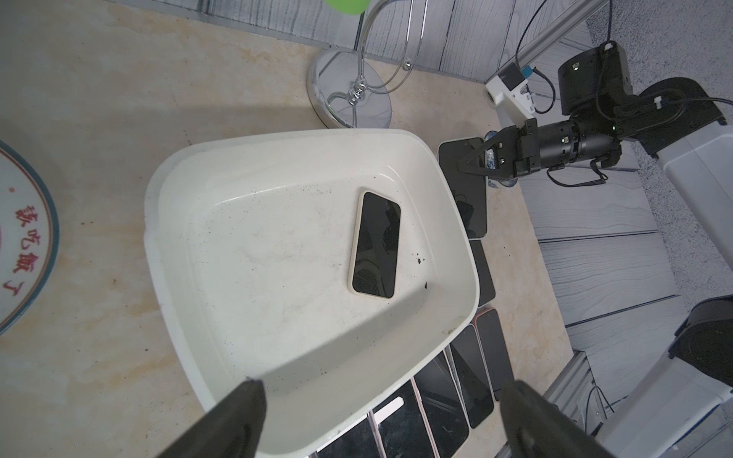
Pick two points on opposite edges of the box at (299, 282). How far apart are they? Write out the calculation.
True size: about 35.4 cm
Edge pixels: (168, 329), (462, 225)
Apparent size = sqrt((462 - 168)^2 + (329 - 225)^2) = 312 px
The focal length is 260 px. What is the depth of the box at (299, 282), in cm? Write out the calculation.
Distance = focal length * true size / apparent size = 260 * 35.4 / 312 = 29.5 cm
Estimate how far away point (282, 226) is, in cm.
32.1
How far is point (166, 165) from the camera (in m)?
0.199
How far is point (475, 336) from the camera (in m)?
0.462
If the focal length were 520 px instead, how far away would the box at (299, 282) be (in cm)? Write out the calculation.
Distance = focal length * true size / apparent size = 520 * 35.4 / 312 = 59.0 cm
